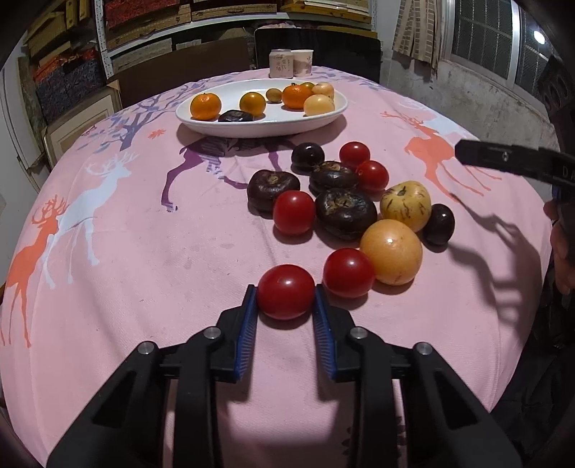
If you start at the red tomato near x=286, y=288 and move toward the white plate near x=262, y=127 in the picture, do you go down or up?
up

Down or up: in the picture, where is the can near x=280, y=57 compared with the large orange-yellow fruit near x=394, y=249?
up

Tell me: right or left, which way does the large orange-yellow fruit near x=394, y=249 have to move to be centred across the width of the photo?
left

